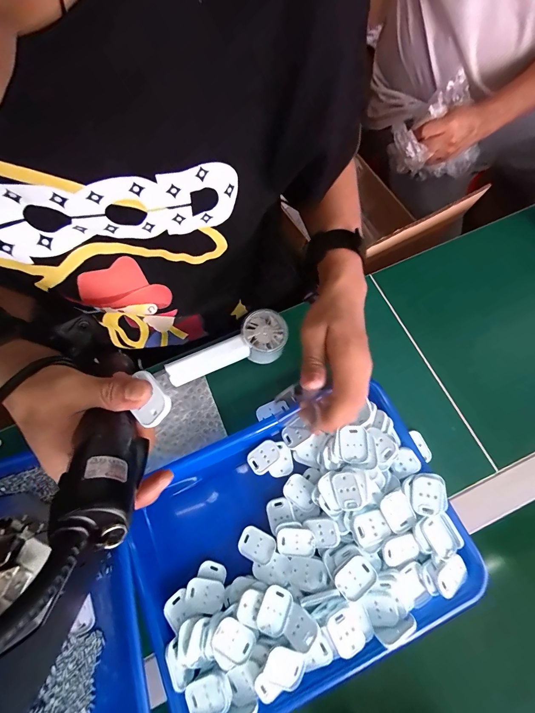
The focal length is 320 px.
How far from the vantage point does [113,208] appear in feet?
0.794

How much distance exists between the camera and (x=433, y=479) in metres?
0.338

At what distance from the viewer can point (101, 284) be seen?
0.300m

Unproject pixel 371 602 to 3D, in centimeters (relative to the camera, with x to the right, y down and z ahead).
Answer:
(10.3, 24.5, 31.5)

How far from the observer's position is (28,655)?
0.290 m

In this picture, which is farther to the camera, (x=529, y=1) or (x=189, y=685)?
(x=529, y=1)

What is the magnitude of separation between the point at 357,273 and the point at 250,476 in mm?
266

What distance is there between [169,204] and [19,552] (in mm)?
334

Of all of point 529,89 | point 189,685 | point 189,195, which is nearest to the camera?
point 189,195

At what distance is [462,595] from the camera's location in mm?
316

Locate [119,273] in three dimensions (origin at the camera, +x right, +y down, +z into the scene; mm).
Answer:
(-143, -81, 306)

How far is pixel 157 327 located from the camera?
42.6 cm

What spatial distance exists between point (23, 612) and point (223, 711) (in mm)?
287

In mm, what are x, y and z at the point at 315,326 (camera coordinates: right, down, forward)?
(45, -28, 297)

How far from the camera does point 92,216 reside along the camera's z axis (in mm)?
246

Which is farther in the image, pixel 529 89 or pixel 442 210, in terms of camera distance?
pixel 529 89

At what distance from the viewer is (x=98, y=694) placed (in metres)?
0.314

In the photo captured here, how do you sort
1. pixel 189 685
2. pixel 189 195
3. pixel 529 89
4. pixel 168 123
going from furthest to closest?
pixel 529 89 > pixel 189 685 > pixel 189 195 > pixel 168 123

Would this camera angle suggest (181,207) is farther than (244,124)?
Yes

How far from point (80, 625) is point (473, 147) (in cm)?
98.0

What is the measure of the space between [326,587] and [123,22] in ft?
1.544

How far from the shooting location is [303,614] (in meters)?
0.314

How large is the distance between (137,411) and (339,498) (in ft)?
0.772
